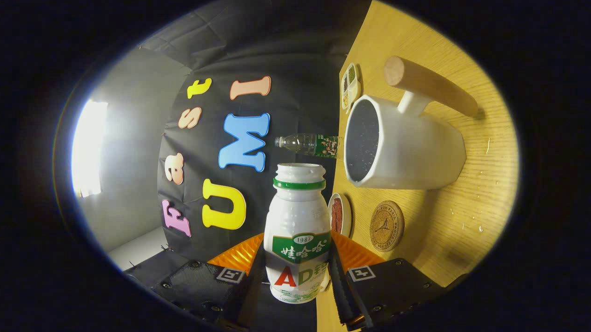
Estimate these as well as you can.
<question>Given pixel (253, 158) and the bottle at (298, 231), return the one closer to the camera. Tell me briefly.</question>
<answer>The bottle at (298, 231) is nearer the lens.</answer>
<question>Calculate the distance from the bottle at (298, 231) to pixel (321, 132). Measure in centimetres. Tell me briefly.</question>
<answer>About 65.9 cm, straight-line.</answer>
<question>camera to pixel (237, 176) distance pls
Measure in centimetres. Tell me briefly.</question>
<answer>71.3 cm from the camera.</answer>
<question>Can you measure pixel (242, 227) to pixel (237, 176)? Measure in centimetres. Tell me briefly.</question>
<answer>Straight line: 31.2 cm.</answer>
